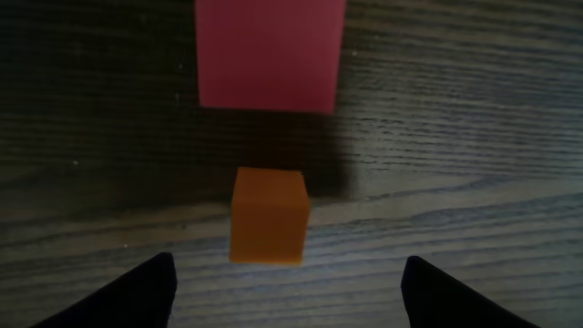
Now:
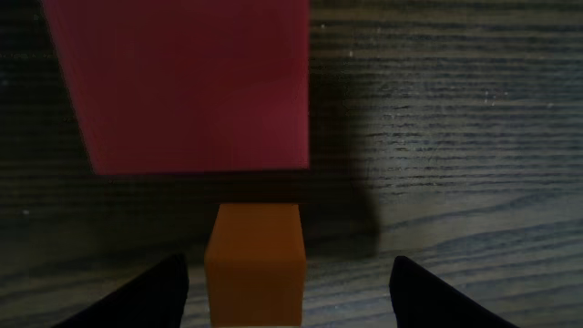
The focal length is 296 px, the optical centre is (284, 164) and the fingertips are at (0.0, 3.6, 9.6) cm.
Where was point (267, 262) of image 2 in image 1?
[280, 206]
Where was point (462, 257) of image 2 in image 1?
[430, 228]
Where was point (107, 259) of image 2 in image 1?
[136, 208]
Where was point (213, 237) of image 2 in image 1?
[235, 187]
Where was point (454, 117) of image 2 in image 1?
[430, 110]
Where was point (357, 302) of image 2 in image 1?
[343, 264]
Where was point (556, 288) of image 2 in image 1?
[502, 260]
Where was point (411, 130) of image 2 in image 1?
[395, 118]
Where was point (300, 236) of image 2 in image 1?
[305, 192]
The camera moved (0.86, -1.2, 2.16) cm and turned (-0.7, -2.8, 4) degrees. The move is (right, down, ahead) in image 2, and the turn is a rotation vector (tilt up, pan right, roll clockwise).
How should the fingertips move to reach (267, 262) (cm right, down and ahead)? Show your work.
Match in image 1: (280, 206)
Lens distortion: small
With the camera's turn undone = (280, 206) rotated by (0.7, 2.8, -4) degrees = (297, 202)
Shift in y = 202 - 262 = -60 px
Pixels from centre = 202 - 164 = 38 px
Depth = (focal length * move down - pixels from centre * move ahead) / shift = (296 * (-1.2) - 38 * 2.16) / (-60) = (-355.2 - 82.08) / (-60) = -437.28 / (-60) = 7.3 cm
Right of the camera = (x - centre x) * depth / focal length = (267 - 284) * 7.3 / 296 = -0.4 cm
Down from the camera = (y - centre y) * depth / focal length = (262 - 164) * 7.3 / 296 = 2.4 cm
From the fingertips = (right, down, depth) - fingertips = (-0.4, 2.4, 7.3) - (0.0, 3.6, 9.6) = (-0.4, -1.2, -2.3) cm
Is that point where the fingertips would close? no
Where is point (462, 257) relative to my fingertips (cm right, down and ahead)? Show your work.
Match in image 1: (430, 228)
Lens distortion: small
With the camera's turn undone = (430, 228) rotated by (0.7, 2.8, -4) degrees = (452, 215)
Shift in y = 215 - 257 = -42 px
Pixels from centre = 215 - 164 = 51 px
Depth = (focal length * move down - pixels from centre * move ahead) / shift = (296 * (-1.2) - 51 * 2.16) / (-42) = (-355.2 - 110.16) / (-42) = -465.36 / (-42) = 11.1 cm
Right of the camera = (x - centre x) * depth / focal length = (462 - 284) * 11.1 / 296 = 6.7 cm
Down from the camera = (y - centre y) * depth / focal length = (257 - 164) * 11.1 / 296 = 3.5 cm
From the fingertips = (right, down, depth) - fingertips = (6.7, 3.5, 11.1) - (0.0, 3.6, 9.6) = (6.7, -0.1, 1.5) cm
Is that point where the fingertips would close? no
